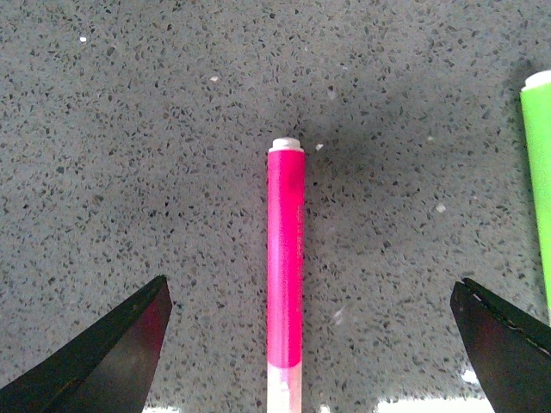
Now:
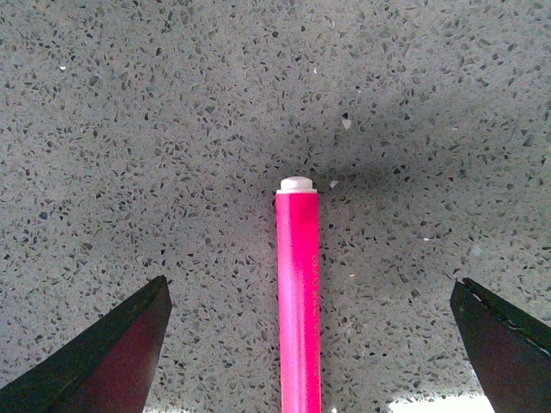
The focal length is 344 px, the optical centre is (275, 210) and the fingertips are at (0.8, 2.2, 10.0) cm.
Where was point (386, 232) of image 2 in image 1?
[363, 190]
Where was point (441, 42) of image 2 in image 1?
[414, 27]
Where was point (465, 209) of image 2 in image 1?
[431, 171]
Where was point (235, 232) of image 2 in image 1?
[231, 187]
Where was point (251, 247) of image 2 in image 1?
[245, 201]
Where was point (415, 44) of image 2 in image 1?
[392, 28]
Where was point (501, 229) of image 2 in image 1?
[462, 189]
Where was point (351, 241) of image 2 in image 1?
[333, 197]
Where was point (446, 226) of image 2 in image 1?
[415, 186]
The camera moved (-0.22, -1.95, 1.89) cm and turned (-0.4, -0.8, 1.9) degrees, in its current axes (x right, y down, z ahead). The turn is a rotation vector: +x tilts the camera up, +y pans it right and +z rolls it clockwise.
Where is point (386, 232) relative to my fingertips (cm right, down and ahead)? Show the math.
In image 1: (363, 190)
Lens distortion: small
Without the rotation = (363, 190) rotated by (0.4, 0.8, -1.9) degrees = (367, 185)
Disparity in y = 185 - 232 = -47 px
Pixels from centre = 185 - 210 = -25 px
Depth = (focal length * move down - pixels from centre * move ahead) / disparity = (344 * (-1.95) - (-25) * 1.89) / (-47) = (-670.8 - (-47.25)) / (-47) = -623.55 / (-47) = 13.3 cm
Right of the camera = (x - centre x) * depth / focal length = (386 - 275) * 13.3 / 344 = 4.3 cm
Down from the camera = (y - centre y) * depth / focal length = (232 - 210) * 13.3 / 344 = 0.9 cm
Offset = (right, down, depth) - fingertips = (4.3, 0.9, 13.3) - (0.8, 2.2, 10.0) = (3.5, -1.3, 3.3) cm
Is that point where the fingertips would close? no
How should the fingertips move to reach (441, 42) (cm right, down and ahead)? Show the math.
In image 1: (414, 27)
Lens distortion: small
Without the rotation = (414, 27) rotated by (0.4, 0.8, -1.9) degrees = (414, 18)
Disparity in x = 414 - 441 = -27 px
Pixels from centre = 414 - 275 = 139 px
Depth = (focal length * move right - pixels from centre * move ahead) / disparity = (344 * (-0.22) - 139 * 1.89) / (-27) = (-75.68 - 262.71) / (-27) = -338.39 / (-27) = 12.5 cm
Right of the camera = (x - centre x) * depth / focal length = (441 - 275) * 12.5 / 344 = 6.0 cm
Down from the camera = (y - centre y) * depth / focal length = (42 - 210) * 12.5 / 344 = -6.1 cm
Offset = (right, down, depth) - fingertips = (6.0, -6.1, 12.5) - (0.8, 2.2, 10.0) = (5.2, -8.3, 2.5) cm
Is that point where the fingertips would close? no
